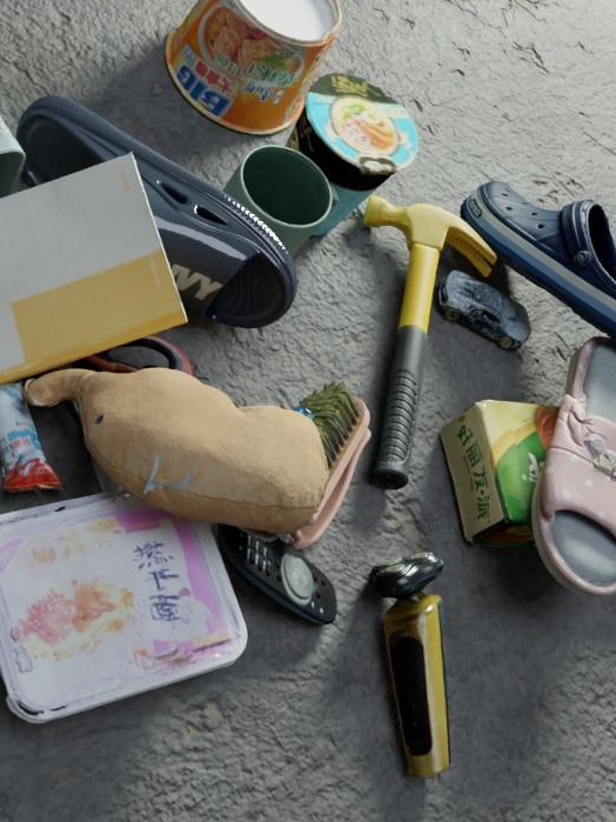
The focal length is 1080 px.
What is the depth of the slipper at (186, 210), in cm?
85.9
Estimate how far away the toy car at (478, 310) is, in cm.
104.5
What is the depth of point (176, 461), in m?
0.70
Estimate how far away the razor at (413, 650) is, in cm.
82.1
